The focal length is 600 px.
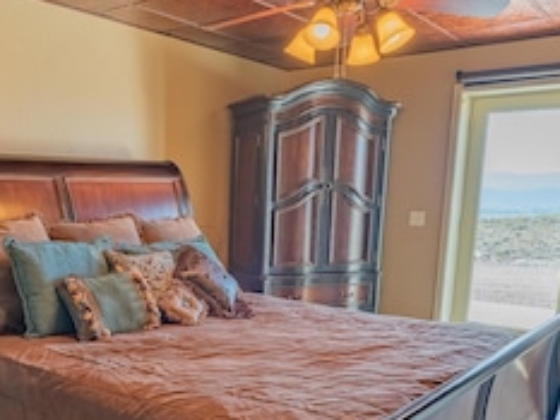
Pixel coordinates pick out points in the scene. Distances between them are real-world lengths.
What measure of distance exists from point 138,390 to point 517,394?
157cm

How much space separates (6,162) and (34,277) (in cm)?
101

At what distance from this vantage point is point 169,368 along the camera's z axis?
1965 millimetres

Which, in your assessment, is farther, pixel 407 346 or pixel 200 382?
pixel 407 346

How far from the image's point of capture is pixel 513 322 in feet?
17.3

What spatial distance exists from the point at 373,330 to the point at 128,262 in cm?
113

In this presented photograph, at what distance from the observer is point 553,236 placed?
5.01 m

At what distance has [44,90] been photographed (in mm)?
3564

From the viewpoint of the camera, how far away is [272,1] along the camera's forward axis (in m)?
3.74

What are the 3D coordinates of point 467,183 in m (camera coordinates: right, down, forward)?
(1.45, -0.16, 5.27)

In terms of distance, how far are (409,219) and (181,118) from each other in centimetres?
209

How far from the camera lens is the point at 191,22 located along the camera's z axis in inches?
163

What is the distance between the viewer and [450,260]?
5278 mm

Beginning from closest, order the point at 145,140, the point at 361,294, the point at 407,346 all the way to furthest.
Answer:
1. the point at 407,346
2. the point at 145,140
3. the point at 361,294

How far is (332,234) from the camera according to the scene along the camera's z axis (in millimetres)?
4785

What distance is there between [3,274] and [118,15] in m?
2.10

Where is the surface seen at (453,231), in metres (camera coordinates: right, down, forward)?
(1.35, 0.22, 5.24)

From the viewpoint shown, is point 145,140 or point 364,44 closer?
point 364,44

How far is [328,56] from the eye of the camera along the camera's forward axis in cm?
514

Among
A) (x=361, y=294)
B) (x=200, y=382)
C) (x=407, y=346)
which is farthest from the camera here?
(x=361, y=294)

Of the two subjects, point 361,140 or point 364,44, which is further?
point 361,140

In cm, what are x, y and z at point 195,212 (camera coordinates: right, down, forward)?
(-70, 4, 479)

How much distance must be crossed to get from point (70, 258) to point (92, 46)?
1.84 metres
